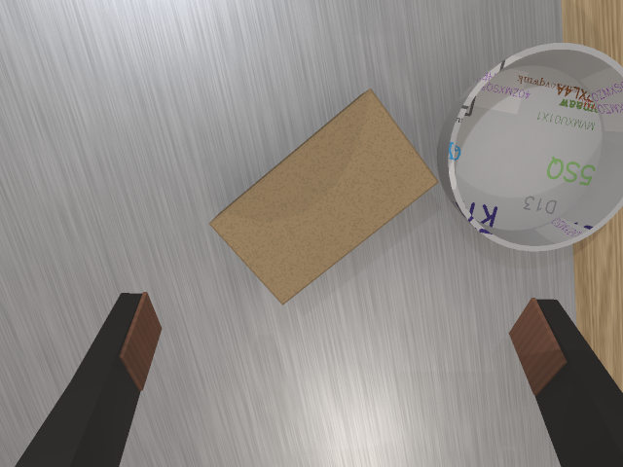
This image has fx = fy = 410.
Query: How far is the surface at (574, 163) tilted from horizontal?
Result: 0°.
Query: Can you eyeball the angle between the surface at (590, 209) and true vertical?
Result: 9°.
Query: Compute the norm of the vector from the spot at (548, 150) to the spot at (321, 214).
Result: 104 mm.
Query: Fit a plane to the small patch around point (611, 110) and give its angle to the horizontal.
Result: 80°.
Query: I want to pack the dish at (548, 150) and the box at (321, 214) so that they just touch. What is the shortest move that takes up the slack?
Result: 4 mm.
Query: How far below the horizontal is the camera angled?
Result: 77°.
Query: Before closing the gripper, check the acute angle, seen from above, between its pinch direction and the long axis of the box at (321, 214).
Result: 40°.
